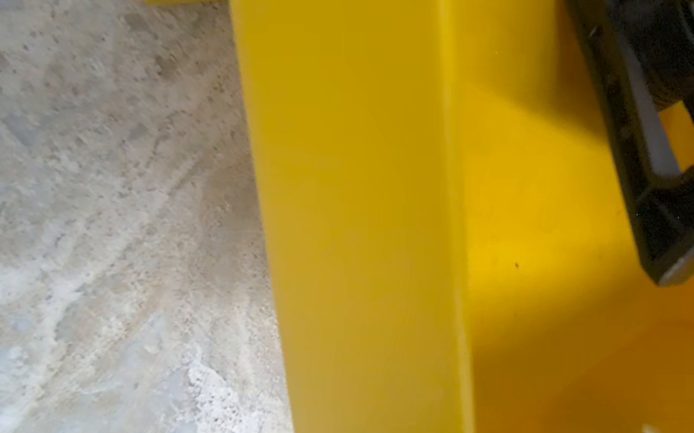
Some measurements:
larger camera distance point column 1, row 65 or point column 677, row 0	Point column 1, row 65.
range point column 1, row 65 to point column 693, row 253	17 centimetres.
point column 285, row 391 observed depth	19 centimetres.
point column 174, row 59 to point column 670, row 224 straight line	14 centimetres.
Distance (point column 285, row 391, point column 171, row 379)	4 centimetres.
